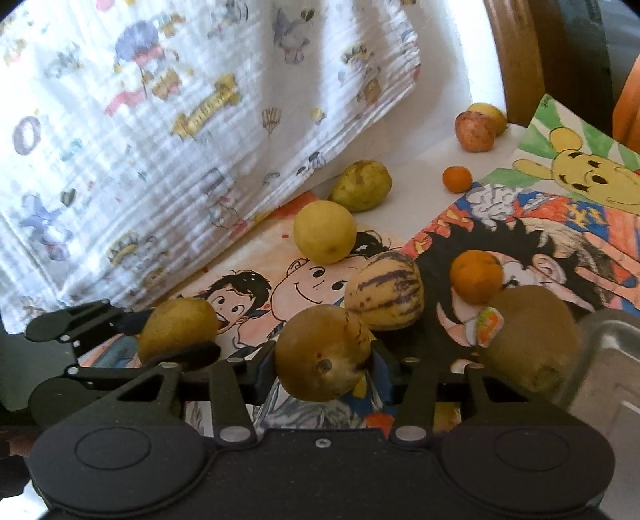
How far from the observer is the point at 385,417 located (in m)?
0.149

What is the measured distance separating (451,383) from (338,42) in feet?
1.065

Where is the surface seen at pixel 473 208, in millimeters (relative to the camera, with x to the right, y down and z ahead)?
(150, -67, 268)

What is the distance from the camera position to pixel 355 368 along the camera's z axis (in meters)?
0.117

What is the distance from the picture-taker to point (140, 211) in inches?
8.75

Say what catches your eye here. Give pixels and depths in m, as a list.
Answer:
- brown pear [321, 353]: 0.117 m
- kiwi [527, 340]: 0.110 m
- striped melon [383, 291]: 0.167 m

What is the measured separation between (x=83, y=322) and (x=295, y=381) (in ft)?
0.596

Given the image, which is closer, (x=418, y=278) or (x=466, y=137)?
(x=418, y=278)

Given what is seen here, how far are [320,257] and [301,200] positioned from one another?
0.109 metres

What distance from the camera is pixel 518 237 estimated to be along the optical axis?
0.717ft

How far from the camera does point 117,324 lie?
0.612 ft

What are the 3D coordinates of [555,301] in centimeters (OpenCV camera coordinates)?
(11.3, 1.3, 11.3)

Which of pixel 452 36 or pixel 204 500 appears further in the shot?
pixel 452 36

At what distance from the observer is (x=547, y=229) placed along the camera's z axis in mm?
207

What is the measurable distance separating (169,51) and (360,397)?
298 mm

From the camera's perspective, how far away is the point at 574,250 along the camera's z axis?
0.181 meters

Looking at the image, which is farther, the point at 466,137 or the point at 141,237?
the point at 466,137

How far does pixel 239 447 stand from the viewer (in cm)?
5.1
